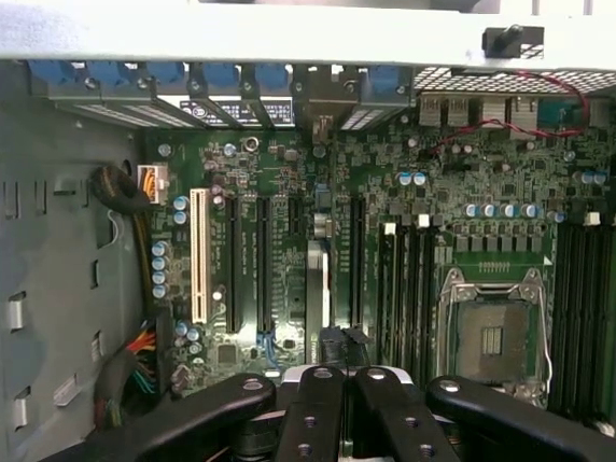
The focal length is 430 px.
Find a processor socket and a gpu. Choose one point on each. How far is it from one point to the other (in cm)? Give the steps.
Processor socket: at (491, 338), depth ≈ 29.2 cm
Gpu: at (316, 290), depth ≈ 28.3 cm
Difference in the image plane ≈ 12.6 cm
Depth difference = 29.2 - 28.3 = 0.9 cm
Straight-line distance = √(difference in the image plane² + depth difference²) = √(12.6² + 0.9²) = 12.6 cm
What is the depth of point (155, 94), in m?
0.166
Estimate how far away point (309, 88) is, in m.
0.165
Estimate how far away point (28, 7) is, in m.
0.121
